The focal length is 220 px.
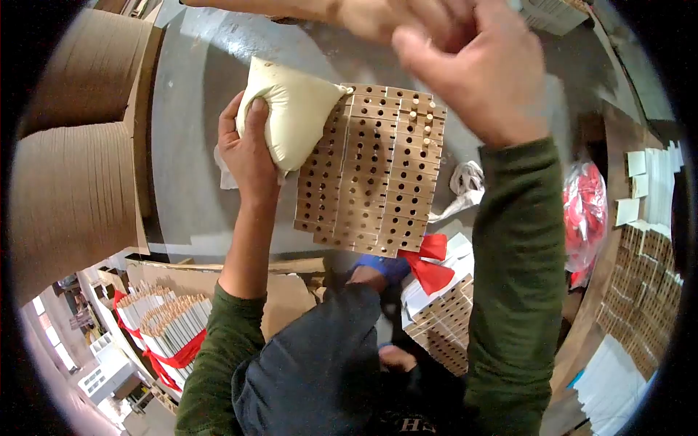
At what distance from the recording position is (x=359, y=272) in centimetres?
48.0

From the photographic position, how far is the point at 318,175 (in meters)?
0.293

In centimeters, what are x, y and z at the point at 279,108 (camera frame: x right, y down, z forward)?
(-7.1, -11.4, 19.5)

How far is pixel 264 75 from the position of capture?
18.8 centimetres

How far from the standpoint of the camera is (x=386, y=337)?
55.3cm

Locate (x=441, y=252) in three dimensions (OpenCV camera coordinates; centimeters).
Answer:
(14.6, 4.8, 33.5)

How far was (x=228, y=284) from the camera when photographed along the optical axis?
10.35 inches

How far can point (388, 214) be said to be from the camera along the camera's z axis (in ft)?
0.946

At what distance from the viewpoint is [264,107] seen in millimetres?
198

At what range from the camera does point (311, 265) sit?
1.537 ft

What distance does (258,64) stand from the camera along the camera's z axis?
18.9cm

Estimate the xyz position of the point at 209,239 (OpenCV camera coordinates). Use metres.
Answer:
(-0.446, 0.054, 0.608)

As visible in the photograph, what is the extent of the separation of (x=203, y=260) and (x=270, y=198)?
0.560 m
